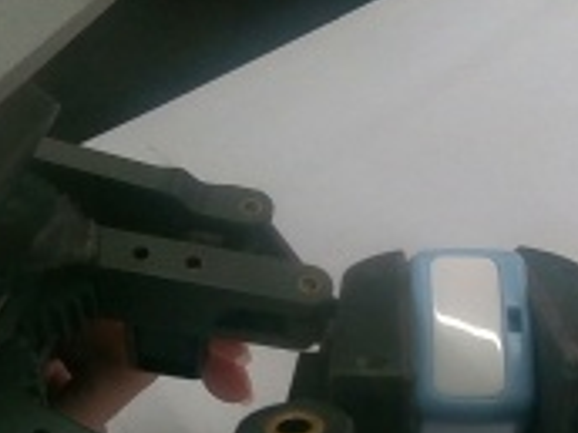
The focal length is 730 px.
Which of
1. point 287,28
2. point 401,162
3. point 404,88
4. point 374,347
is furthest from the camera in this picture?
point 287,28

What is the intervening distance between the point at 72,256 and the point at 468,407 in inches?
3.41

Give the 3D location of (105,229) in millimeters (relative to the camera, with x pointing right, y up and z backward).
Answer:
(-35, -3, -148)

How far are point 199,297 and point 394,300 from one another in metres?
0.066

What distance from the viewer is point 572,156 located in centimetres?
32.0

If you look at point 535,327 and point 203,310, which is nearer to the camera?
point 535,327

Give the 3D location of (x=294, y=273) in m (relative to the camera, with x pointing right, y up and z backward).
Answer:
(0.001, -0.012, -0.147)

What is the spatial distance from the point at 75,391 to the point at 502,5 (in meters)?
0.410

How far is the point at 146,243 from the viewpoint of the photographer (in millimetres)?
147

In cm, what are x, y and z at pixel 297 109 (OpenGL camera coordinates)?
(0.7, 6.3, -44.4)

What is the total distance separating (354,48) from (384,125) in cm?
11.6

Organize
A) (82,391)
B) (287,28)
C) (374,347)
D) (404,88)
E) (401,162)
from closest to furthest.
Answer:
(374,347) < (82,391) < (401,162) < (404,88) < (287,28)

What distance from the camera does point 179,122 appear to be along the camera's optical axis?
1.566ft

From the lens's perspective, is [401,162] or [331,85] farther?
[331,85]

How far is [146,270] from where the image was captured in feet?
0.468

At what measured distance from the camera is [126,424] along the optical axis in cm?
27.2

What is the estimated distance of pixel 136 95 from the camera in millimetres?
1218

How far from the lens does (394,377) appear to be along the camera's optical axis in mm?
70

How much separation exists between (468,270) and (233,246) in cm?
7.5

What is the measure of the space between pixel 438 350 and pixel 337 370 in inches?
0.69

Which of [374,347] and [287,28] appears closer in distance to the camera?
[374,347]

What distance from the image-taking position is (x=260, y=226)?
0.155 m

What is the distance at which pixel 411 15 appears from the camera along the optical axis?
1.679 ft
